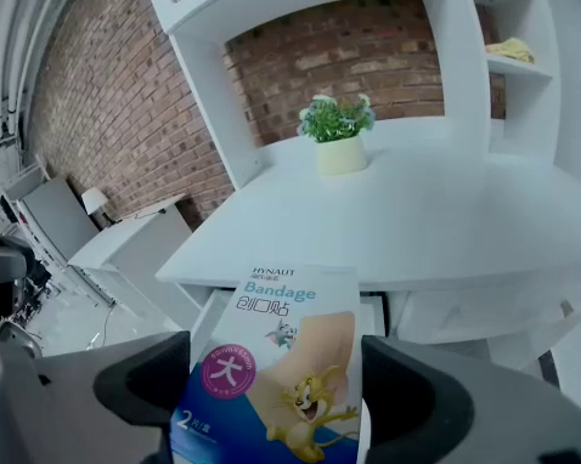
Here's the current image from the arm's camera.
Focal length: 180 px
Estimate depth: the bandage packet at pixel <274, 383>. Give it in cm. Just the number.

7.5

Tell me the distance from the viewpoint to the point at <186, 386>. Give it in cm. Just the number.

7.0

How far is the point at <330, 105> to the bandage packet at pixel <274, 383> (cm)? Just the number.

47.5

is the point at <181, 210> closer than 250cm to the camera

yep

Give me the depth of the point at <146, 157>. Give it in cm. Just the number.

89.5

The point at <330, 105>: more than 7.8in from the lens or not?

yep

